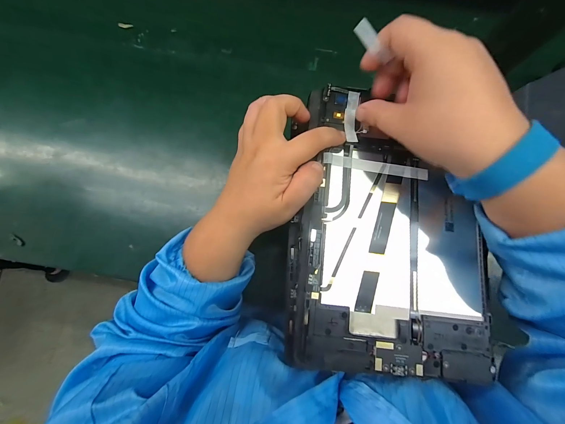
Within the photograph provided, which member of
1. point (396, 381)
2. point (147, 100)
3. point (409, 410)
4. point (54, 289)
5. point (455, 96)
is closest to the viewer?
point (455, 96)

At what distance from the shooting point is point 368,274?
0.209 m

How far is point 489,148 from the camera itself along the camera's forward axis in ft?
0.499

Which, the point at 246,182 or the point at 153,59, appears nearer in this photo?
the point at 246,182

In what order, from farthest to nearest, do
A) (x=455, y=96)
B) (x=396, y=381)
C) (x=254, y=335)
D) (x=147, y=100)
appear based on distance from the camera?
1. (x=147, y=100)
2. (x=254, y=335)
3. (x=396, y=381)
4. (x=455, y=96)

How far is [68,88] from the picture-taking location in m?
0.390

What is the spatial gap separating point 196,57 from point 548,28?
1.444 feet

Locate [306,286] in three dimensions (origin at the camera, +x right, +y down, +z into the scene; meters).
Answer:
(0.019, 0.059, 0.203)

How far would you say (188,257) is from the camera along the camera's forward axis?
25.4cm

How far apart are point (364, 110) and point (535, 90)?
28.2 cm

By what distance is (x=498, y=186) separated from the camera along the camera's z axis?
0.514 feet

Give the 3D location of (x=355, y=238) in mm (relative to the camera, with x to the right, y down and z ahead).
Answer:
(62, 22, 215)

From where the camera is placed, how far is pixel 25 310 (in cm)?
119.0

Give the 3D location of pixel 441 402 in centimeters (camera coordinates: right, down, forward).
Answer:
(12.7, 15.2, 20.3)

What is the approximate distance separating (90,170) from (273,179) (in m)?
0.320

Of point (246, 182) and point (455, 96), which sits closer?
point (455, 96)

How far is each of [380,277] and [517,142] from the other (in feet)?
0.409

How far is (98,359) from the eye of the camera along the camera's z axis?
0.241m

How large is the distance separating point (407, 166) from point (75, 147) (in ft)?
1.505

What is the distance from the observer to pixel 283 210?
21.4 cm

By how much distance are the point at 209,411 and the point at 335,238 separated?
0.157 metres

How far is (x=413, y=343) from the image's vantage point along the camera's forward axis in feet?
0.638
